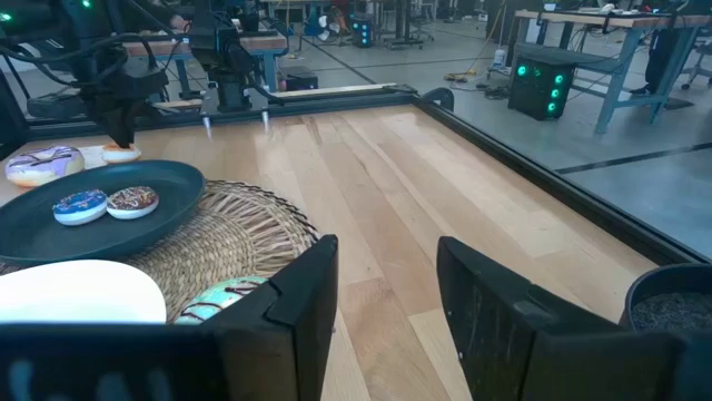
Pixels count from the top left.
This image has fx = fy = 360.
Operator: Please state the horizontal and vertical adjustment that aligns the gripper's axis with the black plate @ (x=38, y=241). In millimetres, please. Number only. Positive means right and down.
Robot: (-310, 99)
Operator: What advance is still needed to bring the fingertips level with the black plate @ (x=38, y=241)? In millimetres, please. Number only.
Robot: 209
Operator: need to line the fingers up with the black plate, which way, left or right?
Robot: left
